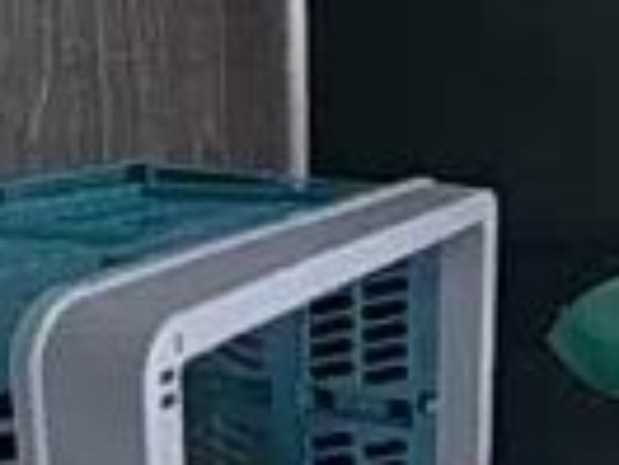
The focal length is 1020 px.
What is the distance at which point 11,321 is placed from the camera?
0.225 meters

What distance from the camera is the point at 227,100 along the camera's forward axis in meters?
0.498

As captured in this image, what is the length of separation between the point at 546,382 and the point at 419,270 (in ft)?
0.464

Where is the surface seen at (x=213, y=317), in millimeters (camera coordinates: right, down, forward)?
(-18, 18, 222)

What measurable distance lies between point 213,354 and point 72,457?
24.1cm

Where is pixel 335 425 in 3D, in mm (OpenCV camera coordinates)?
(12, 79, 428)

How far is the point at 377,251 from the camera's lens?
28.9 cm

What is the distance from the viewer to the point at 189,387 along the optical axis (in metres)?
0.467

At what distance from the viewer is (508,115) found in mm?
486

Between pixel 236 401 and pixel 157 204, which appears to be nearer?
pixel 157 204

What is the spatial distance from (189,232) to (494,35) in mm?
240

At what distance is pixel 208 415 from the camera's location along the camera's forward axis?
0.463 meters

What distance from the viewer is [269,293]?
0.788 feet

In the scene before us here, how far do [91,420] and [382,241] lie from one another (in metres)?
0.105

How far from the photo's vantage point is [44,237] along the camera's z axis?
1.097ft

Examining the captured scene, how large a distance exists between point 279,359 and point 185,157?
10.1 cm

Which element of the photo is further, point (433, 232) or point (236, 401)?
point (236, 401)

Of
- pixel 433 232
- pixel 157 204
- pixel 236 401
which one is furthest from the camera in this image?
pixel 236 401

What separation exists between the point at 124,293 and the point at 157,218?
15.3 cm

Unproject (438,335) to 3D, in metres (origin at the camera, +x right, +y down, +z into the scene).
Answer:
(0.050, 0.040, 0.395)

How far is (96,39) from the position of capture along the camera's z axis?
42.4 cm

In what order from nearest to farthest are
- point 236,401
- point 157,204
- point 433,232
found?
point 433,232
point 157,204
point 236,401
